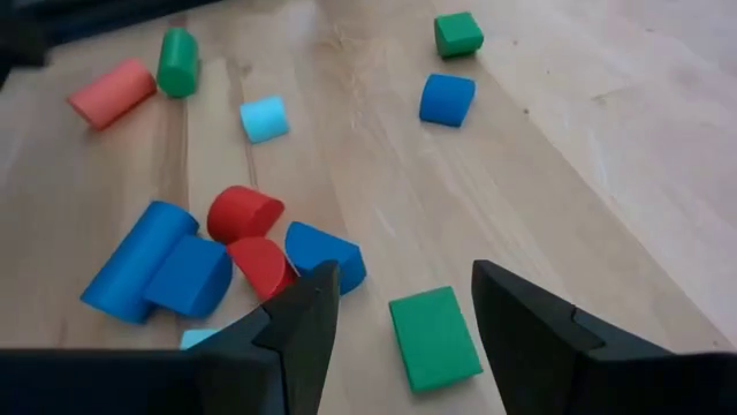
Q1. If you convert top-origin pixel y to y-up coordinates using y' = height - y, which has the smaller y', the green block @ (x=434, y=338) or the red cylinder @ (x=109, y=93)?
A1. the green block

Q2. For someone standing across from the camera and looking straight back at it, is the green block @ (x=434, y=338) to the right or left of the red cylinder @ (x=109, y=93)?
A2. left

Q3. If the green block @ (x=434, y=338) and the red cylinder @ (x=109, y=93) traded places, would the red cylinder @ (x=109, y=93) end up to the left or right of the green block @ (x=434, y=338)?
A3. right

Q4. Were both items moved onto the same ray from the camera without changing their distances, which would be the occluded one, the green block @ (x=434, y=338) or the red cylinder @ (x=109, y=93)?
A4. the red cylinder

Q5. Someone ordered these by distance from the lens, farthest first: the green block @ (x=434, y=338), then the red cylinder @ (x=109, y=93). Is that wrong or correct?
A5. wrong

